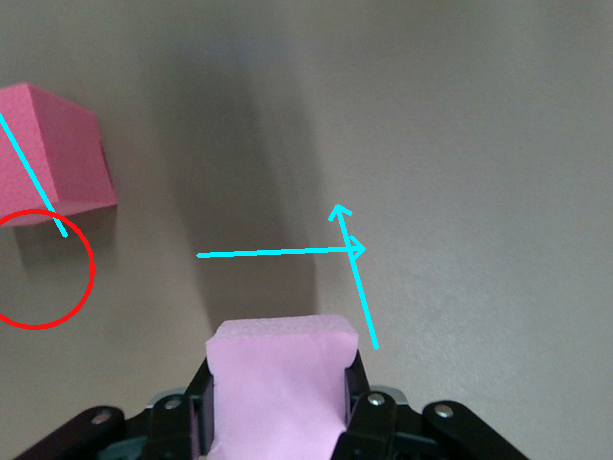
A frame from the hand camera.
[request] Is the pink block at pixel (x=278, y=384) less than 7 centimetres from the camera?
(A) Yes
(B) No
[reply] (B)
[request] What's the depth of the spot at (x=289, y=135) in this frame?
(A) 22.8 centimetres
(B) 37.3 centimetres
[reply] (A)
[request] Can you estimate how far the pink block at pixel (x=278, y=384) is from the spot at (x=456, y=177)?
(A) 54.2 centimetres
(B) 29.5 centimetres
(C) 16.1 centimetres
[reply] (C)
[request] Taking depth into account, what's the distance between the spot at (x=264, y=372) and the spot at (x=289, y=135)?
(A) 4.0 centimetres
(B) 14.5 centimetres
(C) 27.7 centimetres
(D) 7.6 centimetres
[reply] (B)
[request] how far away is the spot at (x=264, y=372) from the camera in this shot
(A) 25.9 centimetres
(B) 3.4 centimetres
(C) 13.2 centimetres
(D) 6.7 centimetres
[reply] (C)
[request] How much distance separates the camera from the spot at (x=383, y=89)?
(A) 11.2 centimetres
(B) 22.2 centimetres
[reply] (B)
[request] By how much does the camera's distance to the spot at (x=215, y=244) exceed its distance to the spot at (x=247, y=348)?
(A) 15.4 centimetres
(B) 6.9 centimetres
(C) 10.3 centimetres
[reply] (C)
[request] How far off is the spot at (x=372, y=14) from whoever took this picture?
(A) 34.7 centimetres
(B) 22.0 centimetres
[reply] (B)
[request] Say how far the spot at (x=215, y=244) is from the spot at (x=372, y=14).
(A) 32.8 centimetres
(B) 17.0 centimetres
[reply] (B)
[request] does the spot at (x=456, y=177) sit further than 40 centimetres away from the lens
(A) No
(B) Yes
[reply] (A)
